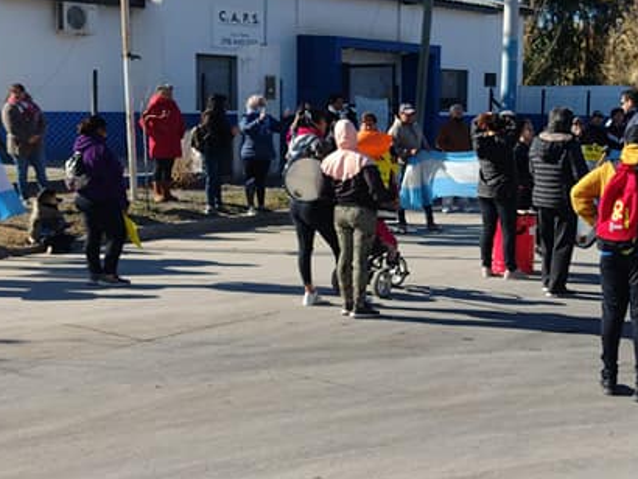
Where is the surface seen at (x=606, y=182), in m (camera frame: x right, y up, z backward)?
(1.94, 0.38, -7.21)

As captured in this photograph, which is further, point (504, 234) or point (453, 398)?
point (504, 234)

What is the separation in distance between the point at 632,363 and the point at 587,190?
1539mm

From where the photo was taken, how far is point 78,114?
2197 cm

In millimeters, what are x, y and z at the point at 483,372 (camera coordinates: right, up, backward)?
(1199, -969, -7867)

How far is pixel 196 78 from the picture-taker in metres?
24.0

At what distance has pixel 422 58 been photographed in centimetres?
2003

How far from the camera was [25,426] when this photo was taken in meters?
6.65

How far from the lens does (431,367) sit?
8.00 m

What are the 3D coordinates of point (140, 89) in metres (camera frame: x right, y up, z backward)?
(-3.78, 3.21, -23.51)

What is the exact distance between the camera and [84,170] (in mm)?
10934

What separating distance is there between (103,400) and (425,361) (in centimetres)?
242

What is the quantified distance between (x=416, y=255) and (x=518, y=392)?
243 inches

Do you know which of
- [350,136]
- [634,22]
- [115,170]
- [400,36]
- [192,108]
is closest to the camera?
[350,136]

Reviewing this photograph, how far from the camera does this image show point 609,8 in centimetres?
4775

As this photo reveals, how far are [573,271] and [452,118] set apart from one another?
4.90 meters

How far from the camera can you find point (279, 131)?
20.4 metres

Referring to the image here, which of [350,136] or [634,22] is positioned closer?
[350,136]

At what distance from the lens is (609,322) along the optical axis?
7147 millimetres

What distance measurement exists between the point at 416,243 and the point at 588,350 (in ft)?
20.2

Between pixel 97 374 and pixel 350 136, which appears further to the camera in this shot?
pixel 350 136

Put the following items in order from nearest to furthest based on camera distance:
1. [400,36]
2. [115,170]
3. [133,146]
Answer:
[115,170]
[133,146]
[400,36]

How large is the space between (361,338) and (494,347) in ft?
3.59
